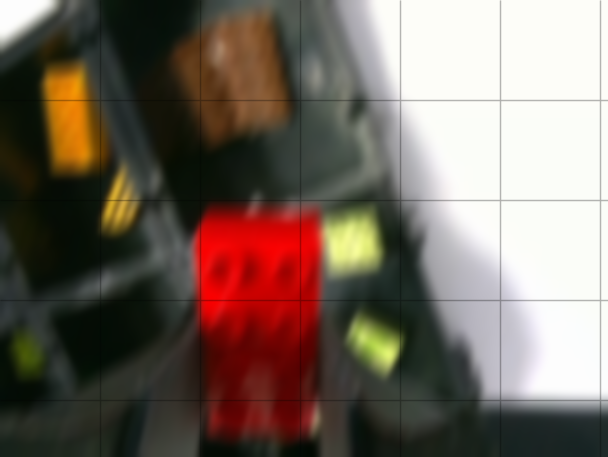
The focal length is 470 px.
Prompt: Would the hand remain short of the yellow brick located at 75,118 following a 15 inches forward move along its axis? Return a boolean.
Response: false

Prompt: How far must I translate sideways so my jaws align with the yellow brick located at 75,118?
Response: left: 5.2 inches

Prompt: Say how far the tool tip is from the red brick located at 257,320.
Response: 0.7 inches

